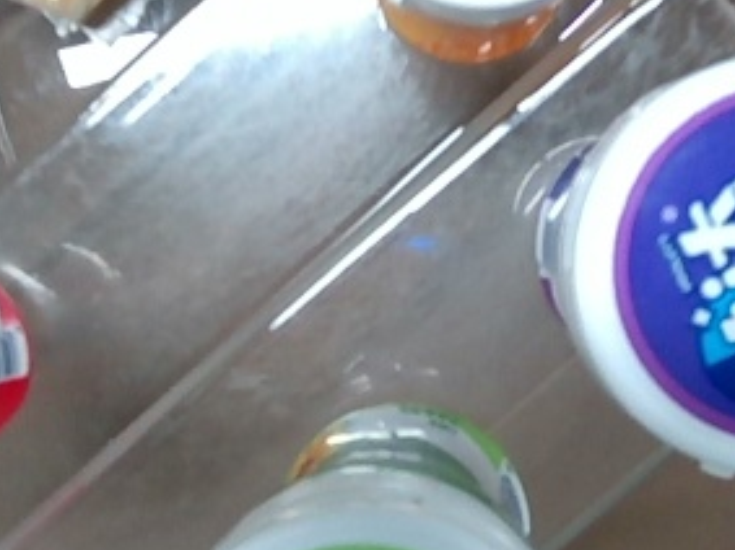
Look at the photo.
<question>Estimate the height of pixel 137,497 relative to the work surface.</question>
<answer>Roughly 144 mm</answer>
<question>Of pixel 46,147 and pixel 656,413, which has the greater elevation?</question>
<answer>Pixel 656,413</answer>
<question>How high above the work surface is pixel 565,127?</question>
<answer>Roughly 143 mm</answer>
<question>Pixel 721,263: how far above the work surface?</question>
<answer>Roughly 232 mm</answer>
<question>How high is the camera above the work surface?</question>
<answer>Roughly 356 mm</answer>
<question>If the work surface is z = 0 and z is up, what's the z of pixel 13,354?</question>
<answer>Roughly 99 mm</answer>
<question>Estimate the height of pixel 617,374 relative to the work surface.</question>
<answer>Roughly 229 mm</answer>
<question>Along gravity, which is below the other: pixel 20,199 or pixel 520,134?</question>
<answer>Pixel 20,199</answer>
